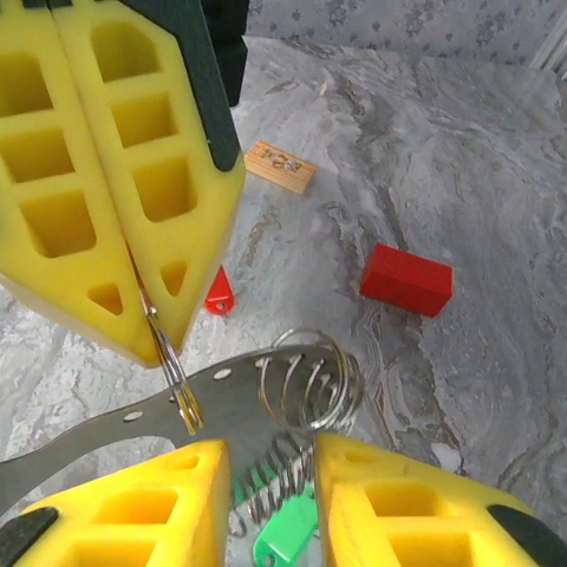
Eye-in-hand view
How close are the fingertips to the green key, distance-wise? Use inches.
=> 6.7 inches.
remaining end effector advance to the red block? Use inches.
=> Roughly 8.9 inches ahead of the tips.
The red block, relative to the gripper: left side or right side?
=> Right.
